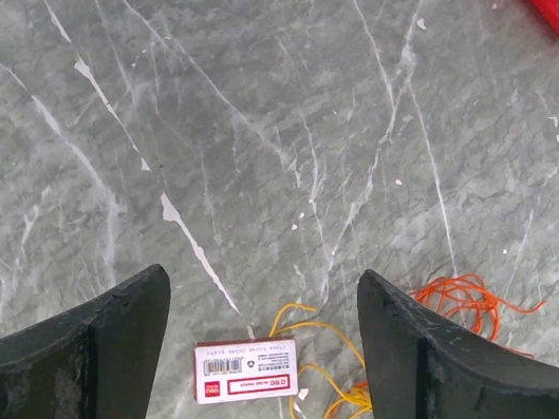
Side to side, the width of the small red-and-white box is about 4 cm.
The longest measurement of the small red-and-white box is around 7 cm.
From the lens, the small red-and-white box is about 31 cm away.
